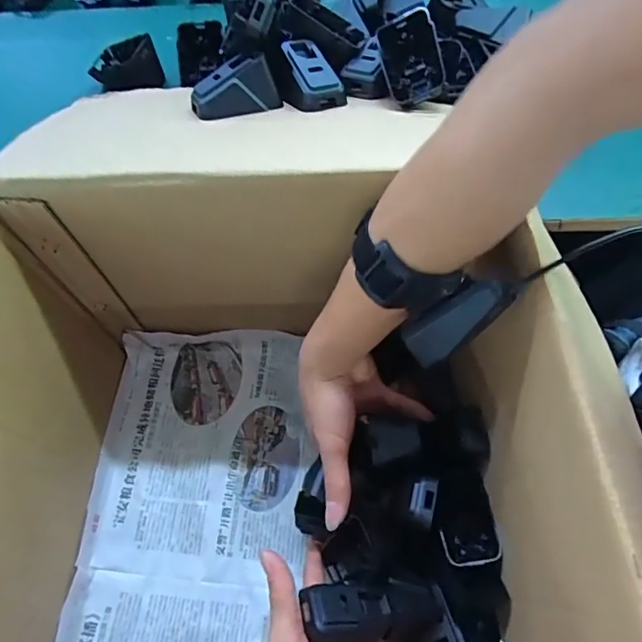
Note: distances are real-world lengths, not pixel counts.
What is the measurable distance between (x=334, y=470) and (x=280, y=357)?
0.632 ft

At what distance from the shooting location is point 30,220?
0.35m

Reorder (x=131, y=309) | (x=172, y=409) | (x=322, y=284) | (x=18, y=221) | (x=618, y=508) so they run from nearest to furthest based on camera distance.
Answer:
(x=618, y=508)
(x=18, y=221)
(x=322, y=284)
(x=131, y=309)
(x=172, y=409)

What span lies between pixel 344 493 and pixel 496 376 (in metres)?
0.15

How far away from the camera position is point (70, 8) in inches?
22.31

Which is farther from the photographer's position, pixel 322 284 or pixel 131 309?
pixel 131 309

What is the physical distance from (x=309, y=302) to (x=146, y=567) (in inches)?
11.35

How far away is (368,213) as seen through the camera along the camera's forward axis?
336 mm

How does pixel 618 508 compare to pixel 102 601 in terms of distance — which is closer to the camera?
pixel 618 508

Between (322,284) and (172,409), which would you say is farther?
(172,409)

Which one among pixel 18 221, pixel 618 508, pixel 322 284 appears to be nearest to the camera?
pixel 618 508

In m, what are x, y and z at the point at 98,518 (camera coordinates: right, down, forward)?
(-0.213, 0.189, 0.467)

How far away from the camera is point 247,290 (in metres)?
0.43

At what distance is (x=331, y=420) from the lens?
363 millimetres

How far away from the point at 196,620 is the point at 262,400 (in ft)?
0.68

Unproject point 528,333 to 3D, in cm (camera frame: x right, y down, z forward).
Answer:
(13.5, 0.8, 31.6)

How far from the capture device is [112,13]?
1.801 feet

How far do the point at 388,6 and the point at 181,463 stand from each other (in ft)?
1.62

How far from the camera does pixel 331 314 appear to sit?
33.4 cm

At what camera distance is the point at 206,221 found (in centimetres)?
35.4

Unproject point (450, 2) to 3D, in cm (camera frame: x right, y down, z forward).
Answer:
(12.2, -30.0, 45.8)

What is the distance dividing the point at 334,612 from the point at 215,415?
0.760 ft

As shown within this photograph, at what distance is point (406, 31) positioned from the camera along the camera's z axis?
1.267 ft
